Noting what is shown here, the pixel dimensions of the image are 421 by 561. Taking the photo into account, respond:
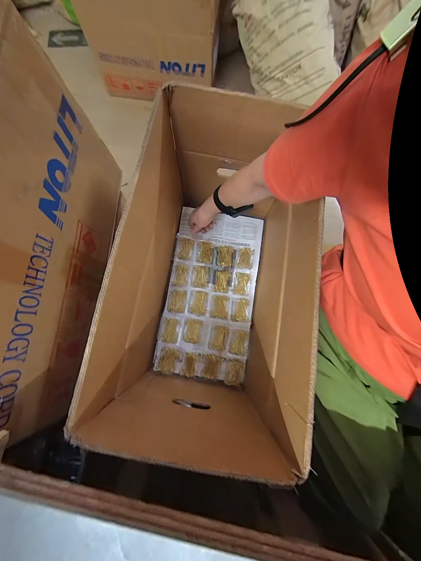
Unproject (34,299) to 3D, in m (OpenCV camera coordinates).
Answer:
(-0.271, 0.030, 0.322)

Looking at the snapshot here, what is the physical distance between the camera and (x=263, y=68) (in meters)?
1.010

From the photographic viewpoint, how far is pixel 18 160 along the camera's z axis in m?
0.283

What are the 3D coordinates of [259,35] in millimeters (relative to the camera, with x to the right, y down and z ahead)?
(224, -1121, 957)

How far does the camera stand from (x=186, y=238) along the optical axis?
2.337ft

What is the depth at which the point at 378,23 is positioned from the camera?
104.1 centimetres

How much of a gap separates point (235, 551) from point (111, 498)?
0.132 meters

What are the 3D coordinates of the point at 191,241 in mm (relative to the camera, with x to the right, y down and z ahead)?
(-65, -135, 719)

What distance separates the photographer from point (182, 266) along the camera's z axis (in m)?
0.710

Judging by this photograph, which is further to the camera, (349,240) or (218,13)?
(218,13)

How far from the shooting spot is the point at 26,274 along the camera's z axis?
0.307m

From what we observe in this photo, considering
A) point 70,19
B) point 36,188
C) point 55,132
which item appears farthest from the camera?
point 70,19

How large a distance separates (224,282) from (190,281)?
4.36 inches

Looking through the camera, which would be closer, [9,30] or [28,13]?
[9,30]

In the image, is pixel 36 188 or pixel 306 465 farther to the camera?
pixel 36 188

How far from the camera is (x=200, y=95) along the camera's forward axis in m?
0.388

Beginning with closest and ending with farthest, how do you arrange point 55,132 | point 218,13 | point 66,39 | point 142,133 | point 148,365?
point 55,132 < point 148,365 < point 218,13 < point 142,133 < point 66,39

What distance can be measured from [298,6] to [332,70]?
27.3cm

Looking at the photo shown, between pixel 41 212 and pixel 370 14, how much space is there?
66.75 inches

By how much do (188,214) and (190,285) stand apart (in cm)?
25.5

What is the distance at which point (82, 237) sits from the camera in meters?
0.417

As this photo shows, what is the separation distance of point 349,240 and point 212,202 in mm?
368

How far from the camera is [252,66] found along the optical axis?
1.069 meters
